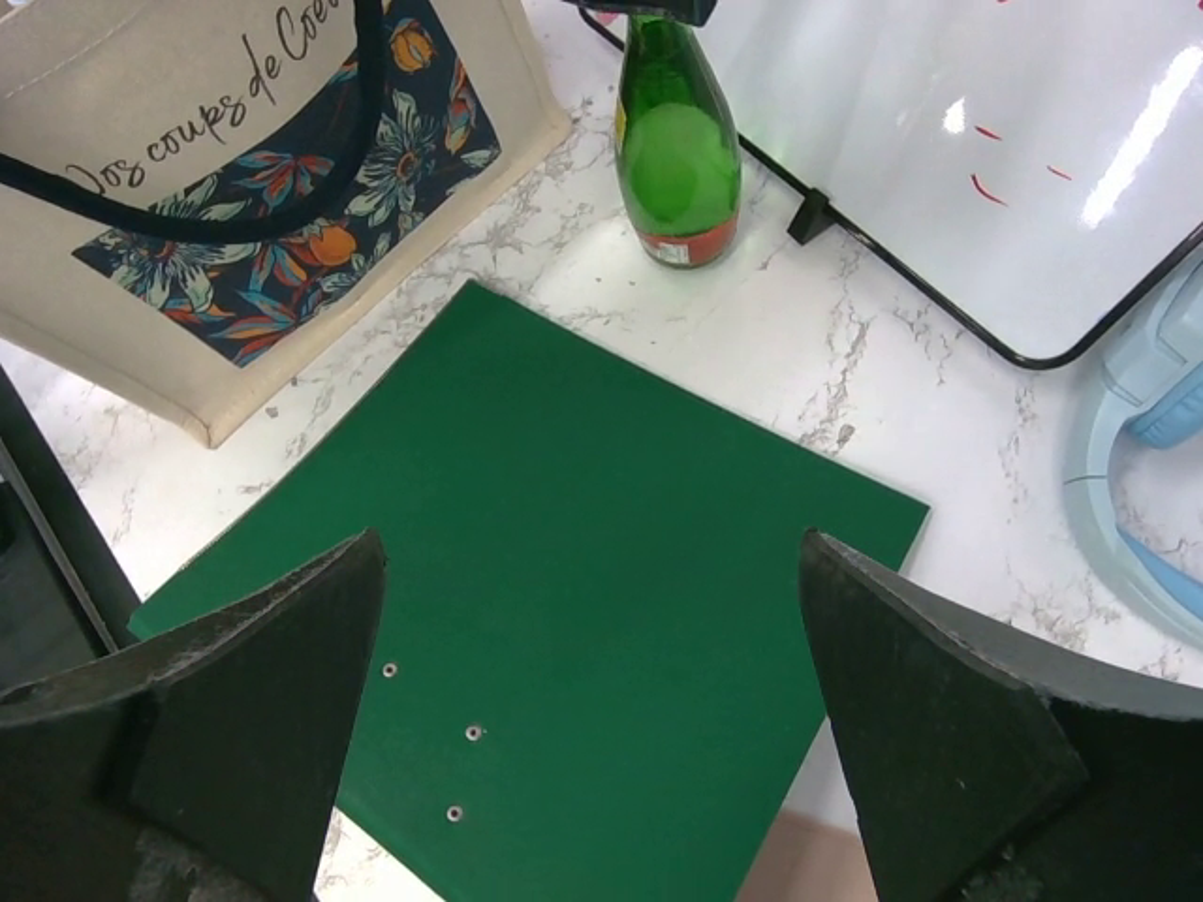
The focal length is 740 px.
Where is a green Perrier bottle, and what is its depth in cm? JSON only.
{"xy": [673, 126], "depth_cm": 36.5}
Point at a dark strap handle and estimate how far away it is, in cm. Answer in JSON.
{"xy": [202, 230], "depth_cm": 35.8}
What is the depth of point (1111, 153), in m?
0.334
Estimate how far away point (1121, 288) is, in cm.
34.5
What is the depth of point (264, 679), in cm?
9.7
